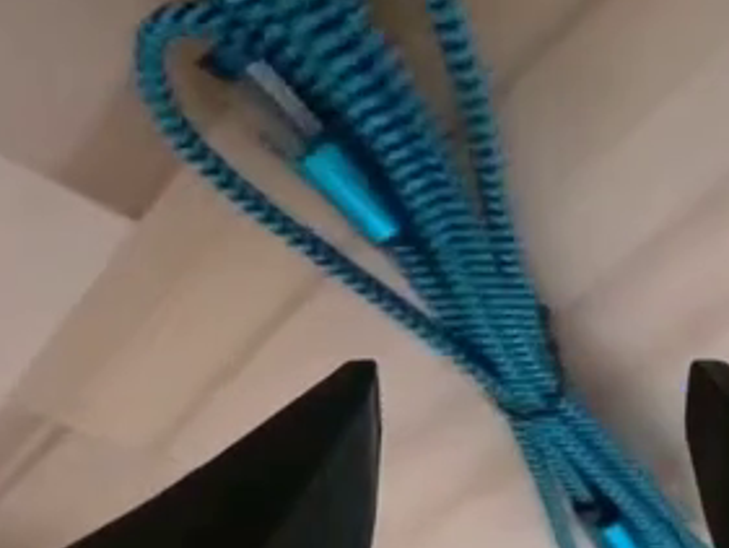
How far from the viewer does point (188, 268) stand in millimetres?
133

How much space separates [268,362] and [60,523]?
0.06 meters

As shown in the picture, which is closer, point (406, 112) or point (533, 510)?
point (406, 112)

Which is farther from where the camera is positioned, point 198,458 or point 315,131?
point 198,458

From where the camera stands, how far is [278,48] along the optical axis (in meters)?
0.10

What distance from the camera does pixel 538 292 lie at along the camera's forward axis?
0.14m

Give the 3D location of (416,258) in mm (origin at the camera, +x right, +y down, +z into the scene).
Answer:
(8, -2, 118)

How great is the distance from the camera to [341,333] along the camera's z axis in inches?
5.65

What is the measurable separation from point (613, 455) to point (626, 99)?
0.07m

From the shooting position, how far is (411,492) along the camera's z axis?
0.18m

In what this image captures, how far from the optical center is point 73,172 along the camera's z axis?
0.395 ft

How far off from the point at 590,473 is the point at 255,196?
0.273ft

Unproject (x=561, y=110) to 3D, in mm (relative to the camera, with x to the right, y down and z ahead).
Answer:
(28, -23, 114)

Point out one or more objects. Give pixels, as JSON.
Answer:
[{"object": "teal cable", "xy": [395, 219]}]

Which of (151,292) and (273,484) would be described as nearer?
(273,484)

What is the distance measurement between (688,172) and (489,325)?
0.125 feet

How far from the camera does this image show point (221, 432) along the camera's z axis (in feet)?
0.53

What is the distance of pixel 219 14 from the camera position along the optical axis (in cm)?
9.6
